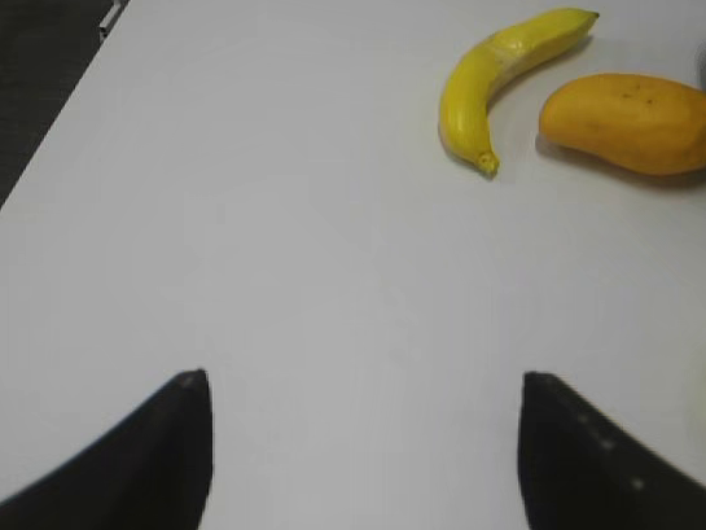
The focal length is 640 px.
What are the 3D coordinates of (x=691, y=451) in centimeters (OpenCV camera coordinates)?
(16.8, 9.2, 32.3)

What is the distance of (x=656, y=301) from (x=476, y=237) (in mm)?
110

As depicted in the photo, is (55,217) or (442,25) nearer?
(55,217)

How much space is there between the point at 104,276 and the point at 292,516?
197mm

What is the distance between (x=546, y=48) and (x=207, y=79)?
26.9cm

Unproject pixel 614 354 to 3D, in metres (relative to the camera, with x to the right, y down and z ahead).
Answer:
(0.145, 0.049, 0.358)

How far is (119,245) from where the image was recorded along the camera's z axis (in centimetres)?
42.4

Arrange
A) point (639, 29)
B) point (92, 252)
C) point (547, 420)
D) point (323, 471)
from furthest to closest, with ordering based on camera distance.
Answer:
point (639, 29)
point (92, 252)
point (323, 471)
point (547, 420)

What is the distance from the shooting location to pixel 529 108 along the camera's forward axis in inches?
18.94

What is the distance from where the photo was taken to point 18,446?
1.141 ft

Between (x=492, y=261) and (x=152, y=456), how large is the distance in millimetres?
332

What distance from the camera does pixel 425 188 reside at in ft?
1.442

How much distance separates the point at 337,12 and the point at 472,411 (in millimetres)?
392

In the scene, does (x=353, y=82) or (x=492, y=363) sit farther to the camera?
(x=353, y=82)

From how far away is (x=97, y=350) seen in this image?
0.380 metres

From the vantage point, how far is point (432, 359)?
36.3cm

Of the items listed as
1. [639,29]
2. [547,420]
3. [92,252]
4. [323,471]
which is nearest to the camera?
[547,420]

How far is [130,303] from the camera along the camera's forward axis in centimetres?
39.8

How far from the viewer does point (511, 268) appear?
0.396m

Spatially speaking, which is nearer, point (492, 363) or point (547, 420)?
point (547, 420)

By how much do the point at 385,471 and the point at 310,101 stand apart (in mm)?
295

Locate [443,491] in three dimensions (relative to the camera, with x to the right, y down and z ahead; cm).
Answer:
(4.5, 11.2, 32.0)

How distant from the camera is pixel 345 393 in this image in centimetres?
35.4
